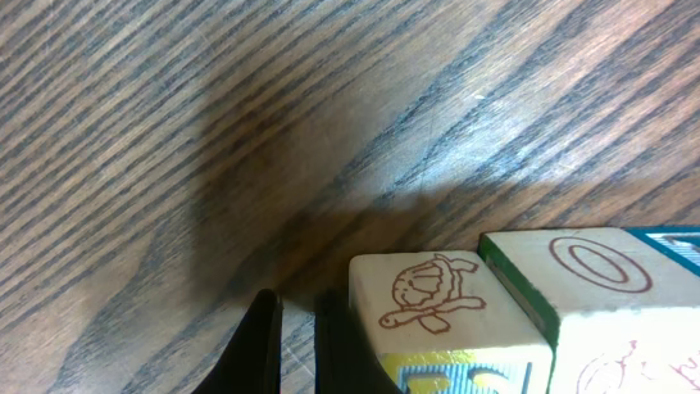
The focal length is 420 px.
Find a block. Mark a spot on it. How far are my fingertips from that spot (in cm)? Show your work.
Where the fingertips would meet: at (290, 311), depth ≈ 9.5 cm
Block: at (455, 340), depth ≈ 7.1 cm
Ahead = object depth - fingertip depth = 7.1 - 9.5 = -2.4 cm
Right of the fingertips ≈ 2.9 cm
Down from the fingertips ≈ -0.3 cm
Straight-line distance = sqrt(ahead^2 + right^2 + down^2) = sqrt((-2.4)^2 + 2.9^2 + (-0.3)^2) = 3.8 cm
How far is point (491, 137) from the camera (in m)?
0.088
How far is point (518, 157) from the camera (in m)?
0.089
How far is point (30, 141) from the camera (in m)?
0.089
